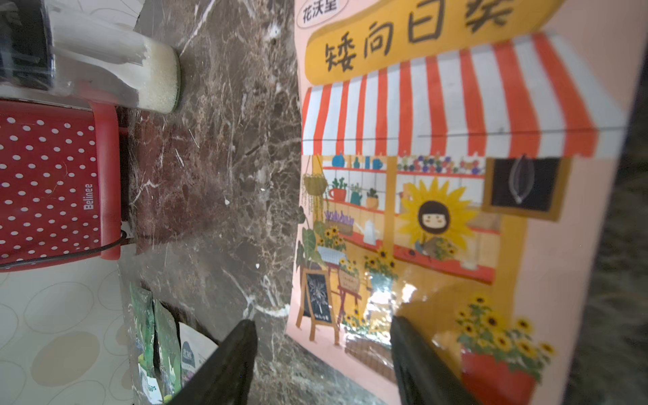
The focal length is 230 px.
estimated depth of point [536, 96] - 6.4cm
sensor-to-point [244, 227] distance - 17.0cm
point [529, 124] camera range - 6.5cm
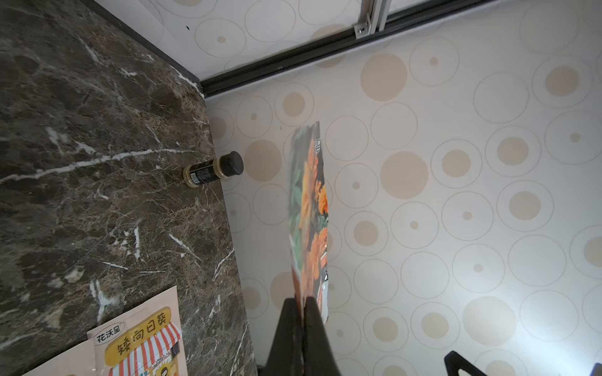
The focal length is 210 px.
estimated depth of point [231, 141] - 57.9cm
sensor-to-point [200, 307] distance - 36.7cm
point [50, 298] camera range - 19.1cm
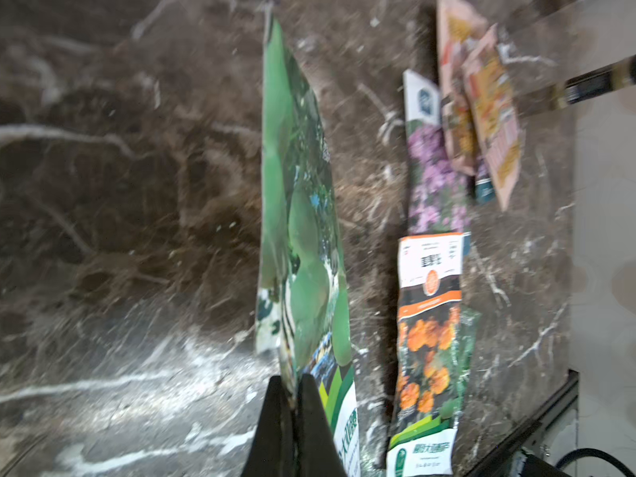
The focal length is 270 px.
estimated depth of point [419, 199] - 26.1cm
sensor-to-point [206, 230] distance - 15.8cm
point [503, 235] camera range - 39.5cm
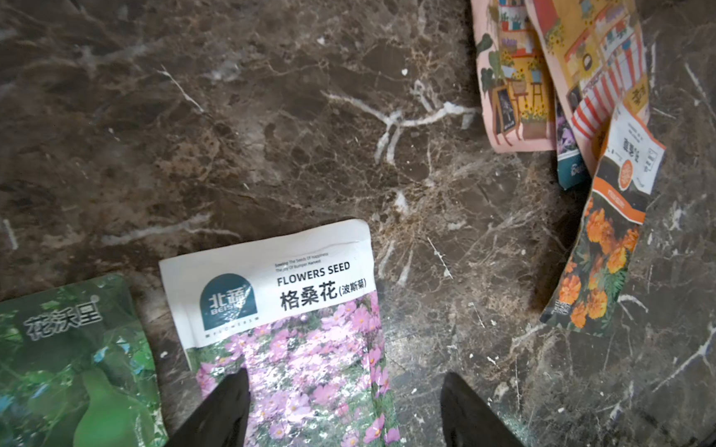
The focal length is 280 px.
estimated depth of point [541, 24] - 19.4cm
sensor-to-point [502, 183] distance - 21.4cm
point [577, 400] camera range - 25.9cm
